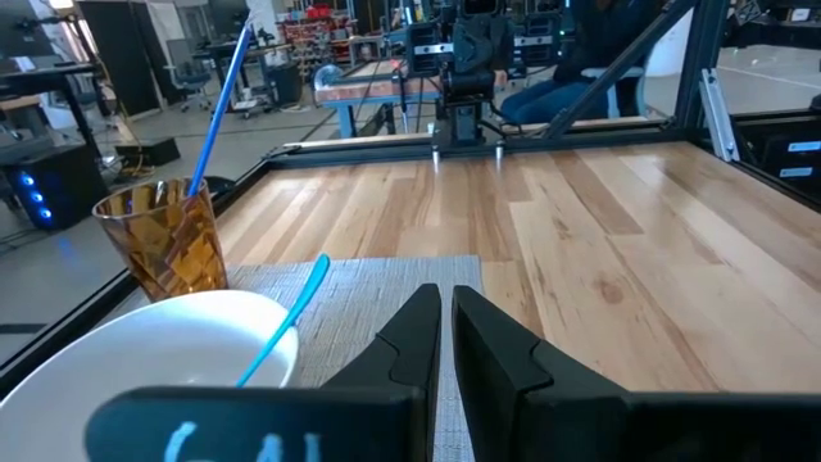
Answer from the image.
[request] gap between jaw tips and the light blue utensil seen at x=285, y=322 (millimetres)?
[reply] 169
[request] In this picture, the bowl seen at x=155, y=353 is left of the gripper or right?
[reply] left
[request] Tell me the along-axis distance from the gripper's tips to the bowl seen at x=155, y=353. Use millimetres.
[reply] 130
